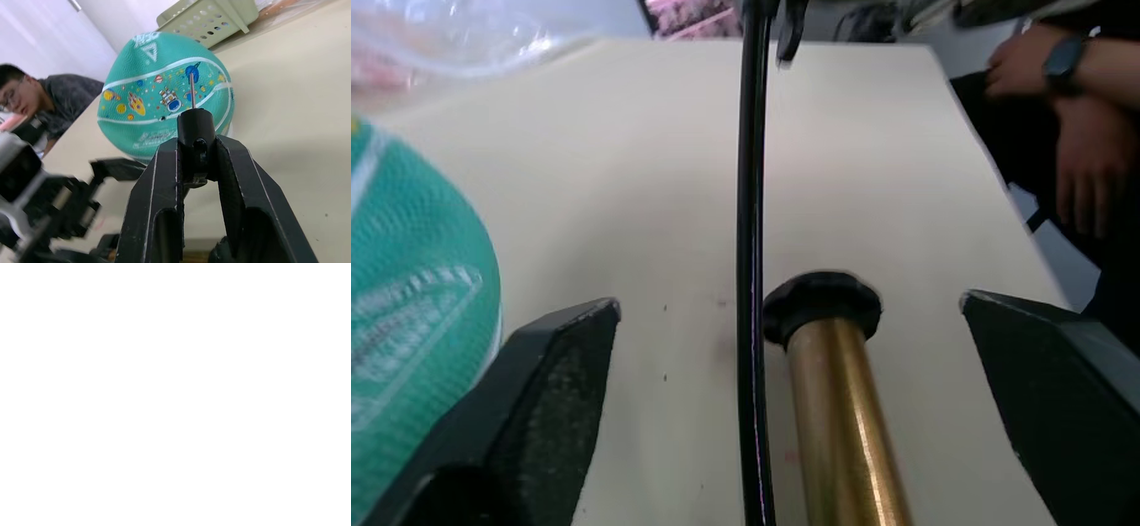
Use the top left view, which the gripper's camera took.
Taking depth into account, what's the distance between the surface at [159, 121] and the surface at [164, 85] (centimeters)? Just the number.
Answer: 4.5
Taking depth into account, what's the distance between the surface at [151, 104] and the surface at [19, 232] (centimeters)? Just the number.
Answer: 17.9
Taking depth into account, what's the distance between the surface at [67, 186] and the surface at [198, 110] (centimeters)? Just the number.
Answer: 16.2
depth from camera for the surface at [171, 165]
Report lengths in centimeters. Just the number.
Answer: 7.3
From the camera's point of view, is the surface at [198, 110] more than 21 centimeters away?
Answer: no
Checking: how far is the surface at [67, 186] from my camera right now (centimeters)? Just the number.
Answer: 19.8
